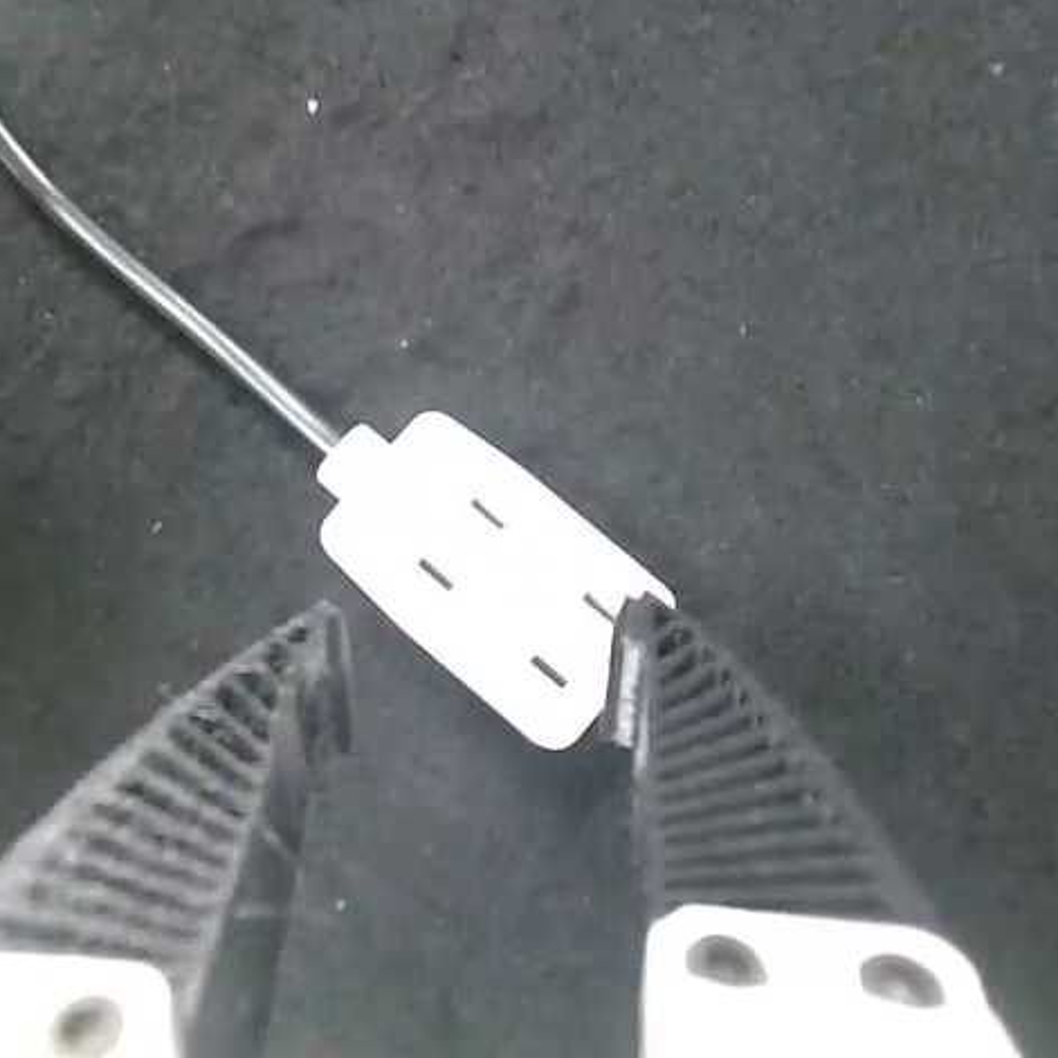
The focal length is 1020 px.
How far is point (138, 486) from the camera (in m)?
0.169
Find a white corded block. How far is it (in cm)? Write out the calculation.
Position in the image: (486, 569)
Endpoints: (415, 642), (545, 486)
Apparent size = √((545 − 415)² + (642 − 486)²) = 203 px
Real size ≈ 2.9 cm
Distance from the camera = focal length × real size ÷ apparent size = 1020 × 2.9 ÷ 203 = 14.6 cm
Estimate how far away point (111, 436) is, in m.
0.170
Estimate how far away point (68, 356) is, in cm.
17.3
